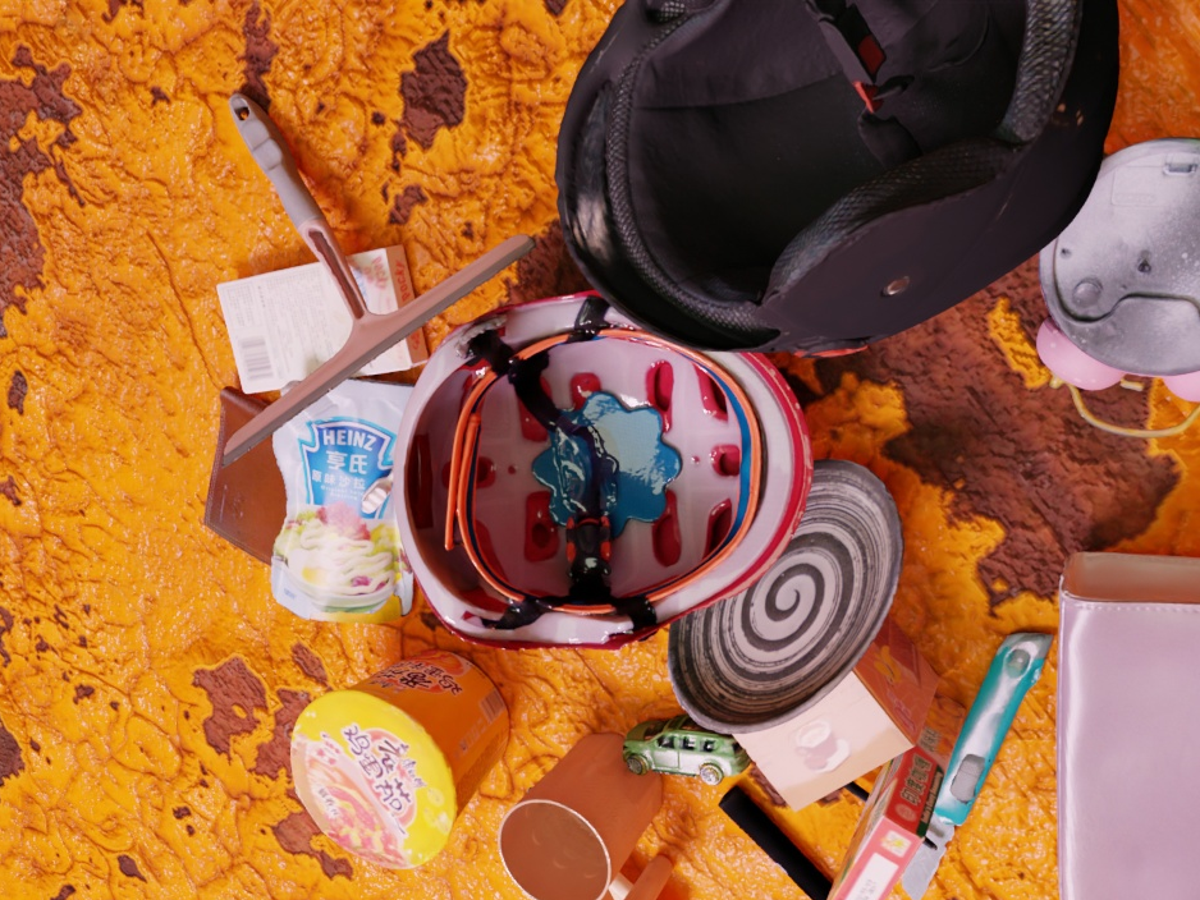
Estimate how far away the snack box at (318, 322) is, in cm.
84.8
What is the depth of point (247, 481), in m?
0.89
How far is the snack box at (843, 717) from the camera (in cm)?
72.4
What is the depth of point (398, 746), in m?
0.81
